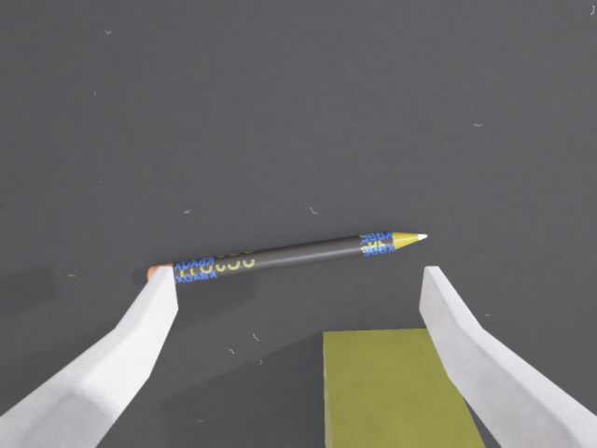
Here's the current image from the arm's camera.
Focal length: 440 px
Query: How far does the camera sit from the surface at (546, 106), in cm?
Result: About 15.2 centimeters.
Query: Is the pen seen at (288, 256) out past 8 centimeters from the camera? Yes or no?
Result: Yes.
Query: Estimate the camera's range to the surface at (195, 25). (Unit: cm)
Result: About 14.2 centimeters.
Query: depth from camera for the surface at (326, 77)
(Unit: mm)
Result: About 148 millimeters.
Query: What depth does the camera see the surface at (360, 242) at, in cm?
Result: About 16.6 centimeters.
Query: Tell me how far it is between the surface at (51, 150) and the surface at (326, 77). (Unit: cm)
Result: About 10.2 centimeters.
